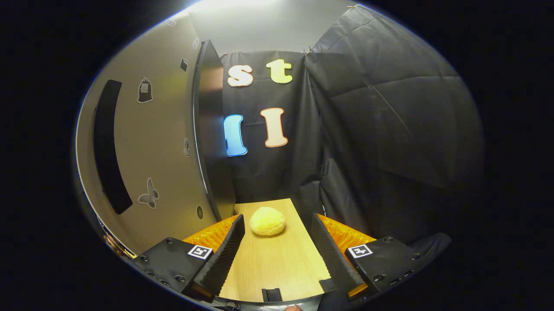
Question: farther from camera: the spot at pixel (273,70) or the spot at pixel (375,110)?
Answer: The spot at pixel (273,70)

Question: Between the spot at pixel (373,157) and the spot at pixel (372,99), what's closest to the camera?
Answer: The spot at pixel (372,99)

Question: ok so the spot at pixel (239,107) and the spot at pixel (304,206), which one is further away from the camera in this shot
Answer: The spot at pixel (304,206)

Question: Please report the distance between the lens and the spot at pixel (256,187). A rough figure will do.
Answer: 90 cm

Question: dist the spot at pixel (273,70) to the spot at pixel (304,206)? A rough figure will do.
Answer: 113 cm

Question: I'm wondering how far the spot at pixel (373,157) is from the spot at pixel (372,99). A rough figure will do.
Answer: 26 cm

